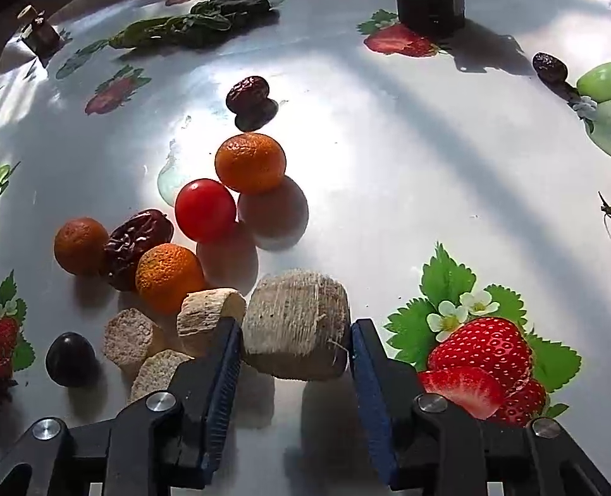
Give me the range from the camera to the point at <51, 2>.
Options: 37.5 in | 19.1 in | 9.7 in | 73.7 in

37.5 in

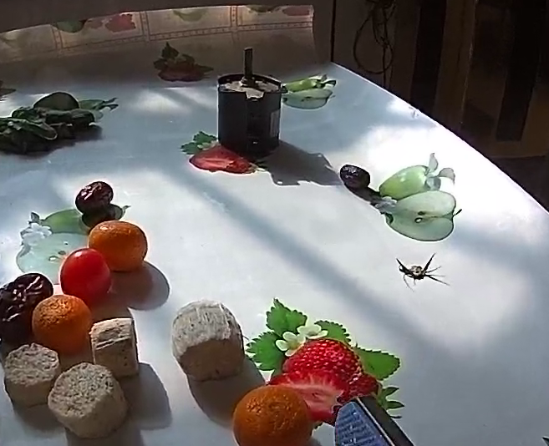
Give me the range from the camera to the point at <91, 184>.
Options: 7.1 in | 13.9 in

13.9 in

